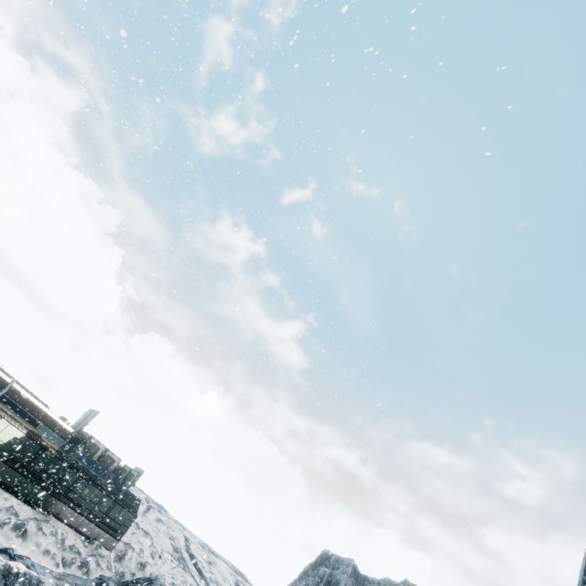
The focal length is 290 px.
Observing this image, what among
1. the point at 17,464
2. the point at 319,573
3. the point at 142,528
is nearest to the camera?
the point at 17,464

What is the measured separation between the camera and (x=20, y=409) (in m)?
25.4

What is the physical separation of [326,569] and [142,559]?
59.3 feet

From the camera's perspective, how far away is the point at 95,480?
22.5m

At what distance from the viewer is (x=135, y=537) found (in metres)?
30.5

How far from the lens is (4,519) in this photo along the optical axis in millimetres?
16125

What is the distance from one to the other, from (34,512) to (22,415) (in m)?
9.34

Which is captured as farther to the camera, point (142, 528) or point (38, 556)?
point (142, 528)

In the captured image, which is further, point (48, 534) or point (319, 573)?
point (319, 573)

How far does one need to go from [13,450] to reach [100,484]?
6408mm

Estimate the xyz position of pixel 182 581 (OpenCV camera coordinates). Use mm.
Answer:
(-11432, 29932, 30359)

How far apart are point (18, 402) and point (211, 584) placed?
3379 centimetres

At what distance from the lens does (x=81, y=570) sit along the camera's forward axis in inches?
709

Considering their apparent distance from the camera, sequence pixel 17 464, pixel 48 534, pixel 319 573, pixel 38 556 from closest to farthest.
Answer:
1. pixel 38 556
2. pixel 48 534
3. pixel 17 464
4. pixel 319 573

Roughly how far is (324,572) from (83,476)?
81.9 feet

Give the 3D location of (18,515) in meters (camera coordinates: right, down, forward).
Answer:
(-15.88, 12.91, 16.97)

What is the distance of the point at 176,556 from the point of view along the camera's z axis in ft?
118

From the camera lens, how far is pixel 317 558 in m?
34.1

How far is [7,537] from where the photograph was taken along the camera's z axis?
15.8 metres

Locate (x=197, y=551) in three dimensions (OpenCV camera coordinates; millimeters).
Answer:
(-14706, 39754, 45031)

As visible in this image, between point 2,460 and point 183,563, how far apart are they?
27648 millimetres

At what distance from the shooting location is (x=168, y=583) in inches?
1022
